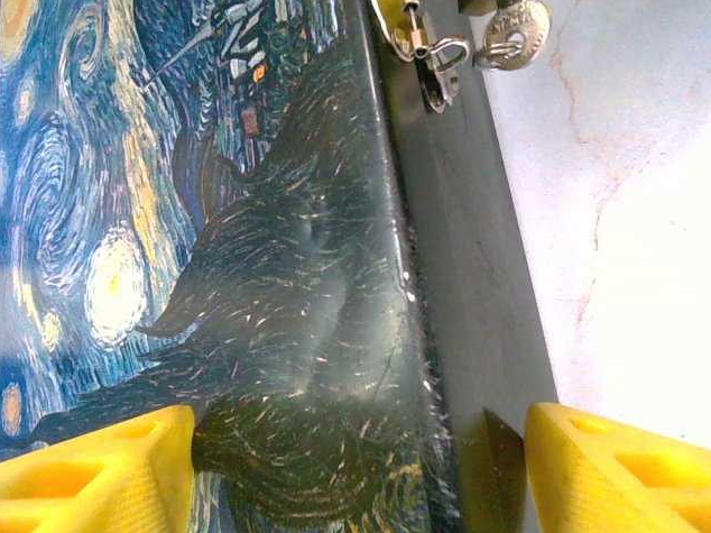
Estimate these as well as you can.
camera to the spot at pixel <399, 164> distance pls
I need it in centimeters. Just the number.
8
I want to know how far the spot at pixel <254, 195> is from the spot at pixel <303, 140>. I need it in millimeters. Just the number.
17
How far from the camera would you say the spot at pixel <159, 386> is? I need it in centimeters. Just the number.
11
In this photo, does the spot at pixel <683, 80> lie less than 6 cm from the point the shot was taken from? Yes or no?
no
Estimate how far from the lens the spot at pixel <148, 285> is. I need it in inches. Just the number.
5
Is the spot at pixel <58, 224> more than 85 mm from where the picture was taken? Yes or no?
yes
